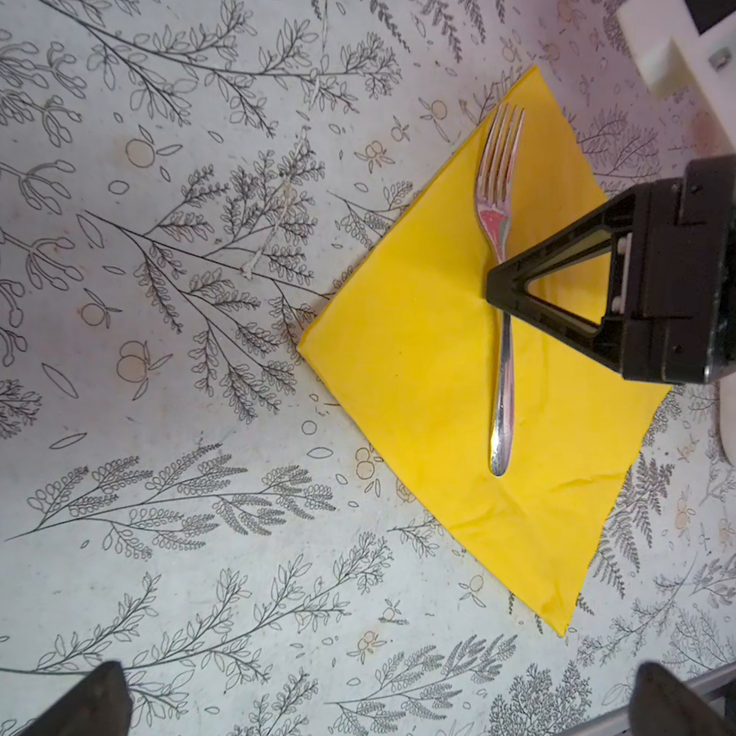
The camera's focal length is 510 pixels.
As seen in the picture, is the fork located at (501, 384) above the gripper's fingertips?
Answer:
yes
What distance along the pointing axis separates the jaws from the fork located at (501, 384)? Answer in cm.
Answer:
16.9
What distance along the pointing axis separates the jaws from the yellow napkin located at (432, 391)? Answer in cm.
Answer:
15.3
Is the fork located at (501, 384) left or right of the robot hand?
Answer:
right
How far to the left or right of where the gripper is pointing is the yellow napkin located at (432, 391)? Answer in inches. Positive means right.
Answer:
1.0
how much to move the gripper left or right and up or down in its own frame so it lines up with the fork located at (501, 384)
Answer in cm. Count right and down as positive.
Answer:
6.2, 2.2
